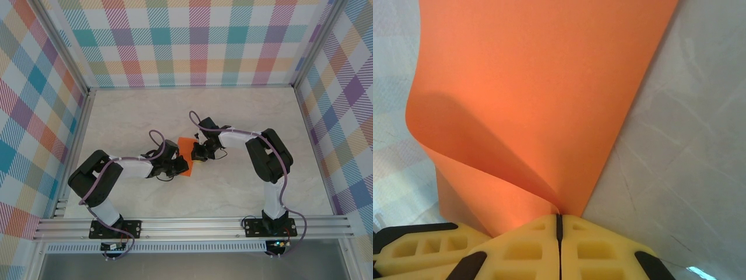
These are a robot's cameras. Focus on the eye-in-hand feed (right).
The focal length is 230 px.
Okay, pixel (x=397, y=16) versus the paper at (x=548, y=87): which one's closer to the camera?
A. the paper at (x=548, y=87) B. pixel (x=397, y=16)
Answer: A.
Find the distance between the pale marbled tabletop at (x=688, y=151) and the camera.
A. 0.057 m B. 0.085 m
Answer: A.
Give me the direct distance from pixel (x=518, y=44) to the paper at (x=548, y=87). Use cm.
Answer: 1.7 cm.
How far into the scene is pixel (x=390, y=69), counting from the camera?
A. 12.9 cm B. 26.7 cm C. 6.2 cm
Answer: A.
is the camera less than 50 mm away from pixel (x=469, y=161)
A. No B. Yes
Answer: A.
